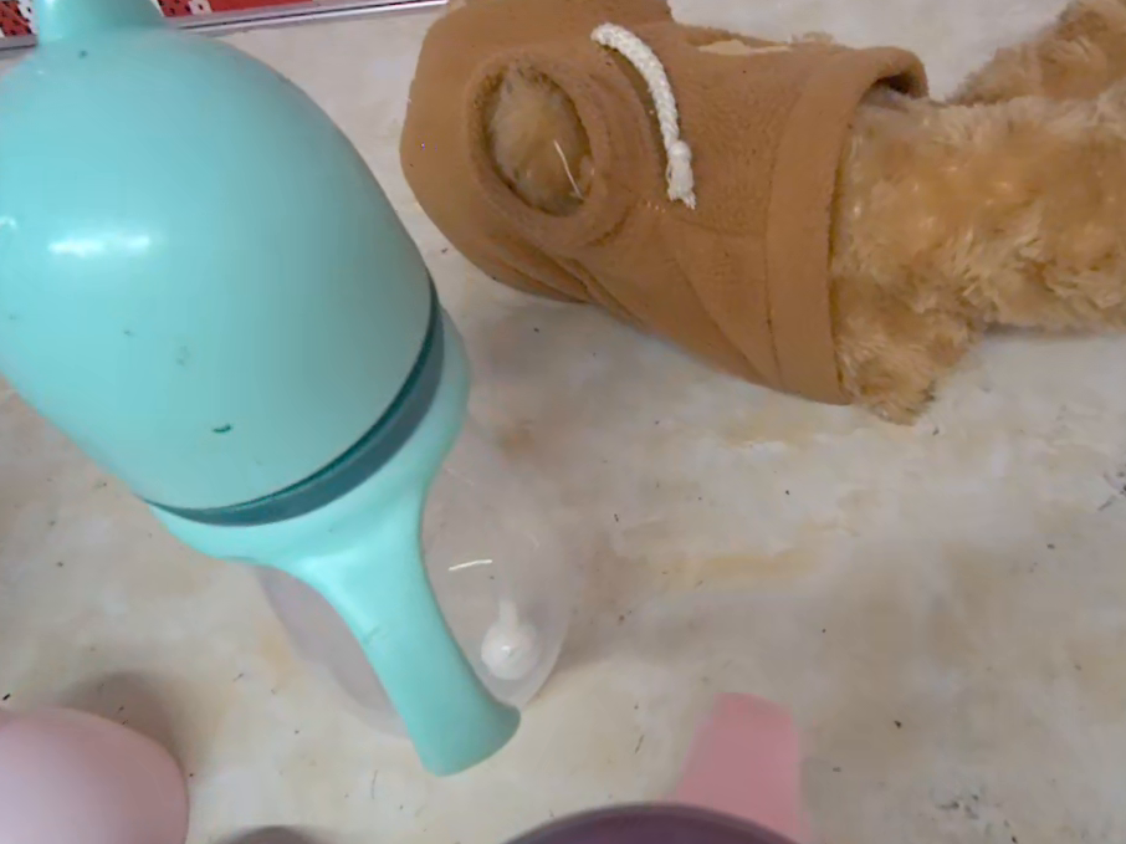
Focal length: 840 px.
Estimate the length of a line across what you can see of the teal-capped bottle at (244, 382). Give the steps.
Actual size ≈ 6.6 cm
Opposite edges: (140, 497), (397, 215)
Apparent size = √((397 - 140)² + (497 - 215)²) = 382 px
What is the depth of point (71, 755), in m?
0.23
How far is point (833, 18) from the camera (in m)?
0.46
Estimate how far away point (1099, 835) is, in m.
0.23
